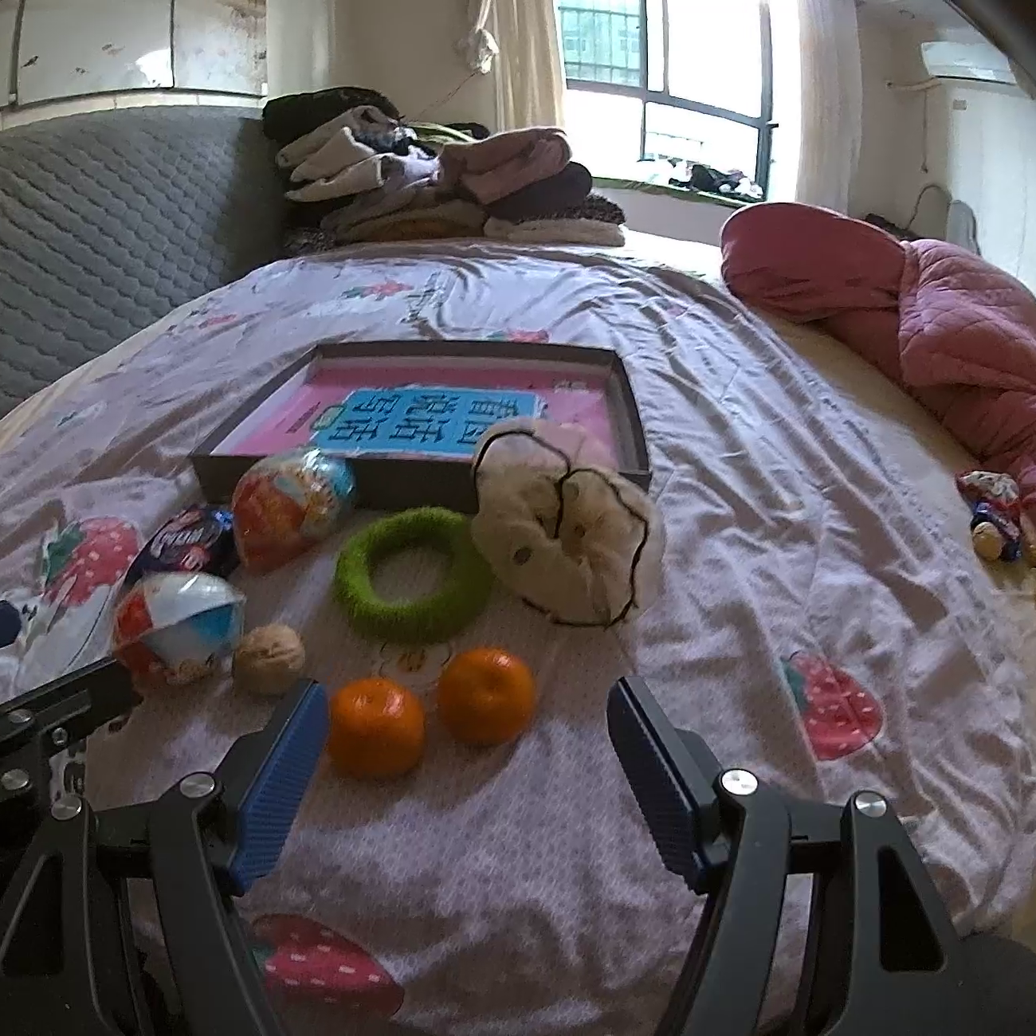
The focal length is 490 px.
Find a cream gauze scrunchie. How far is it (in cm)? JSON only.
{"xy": [567, 484], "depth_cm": 23.0}
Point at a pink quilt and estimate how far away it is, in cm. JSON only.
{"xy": [810, 271], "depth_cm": 58.9}
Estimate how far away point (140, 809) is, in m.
0.065
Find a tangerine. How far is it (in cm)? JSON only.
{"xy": [377, 717], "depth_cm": 17.0}
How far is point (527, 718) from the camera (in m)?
0.184
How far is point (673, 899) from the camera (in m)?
0.131
